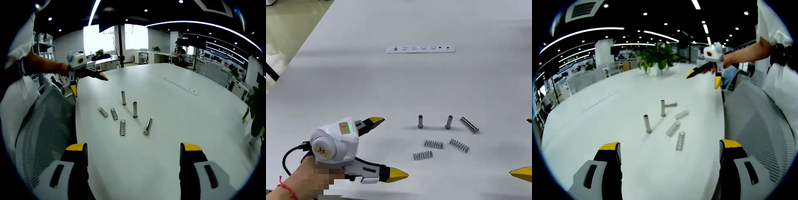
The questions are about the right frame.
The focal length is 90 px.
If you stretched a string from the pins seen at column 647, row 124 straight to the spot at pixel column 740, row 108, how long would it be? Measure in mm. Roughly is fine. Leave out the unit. 315
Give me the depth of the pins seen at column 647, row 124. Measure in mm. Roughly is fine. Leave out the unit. 213
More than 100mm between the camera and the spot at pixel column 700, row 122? yes
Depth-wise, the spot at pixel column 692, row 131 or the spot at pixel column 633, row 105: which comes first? spot at pixel column 692, row 131
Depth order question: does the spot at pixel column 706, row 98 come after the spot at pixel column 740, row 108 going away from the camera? yes
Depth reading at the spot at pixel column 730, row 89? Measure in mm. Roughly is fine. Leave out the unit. 2434
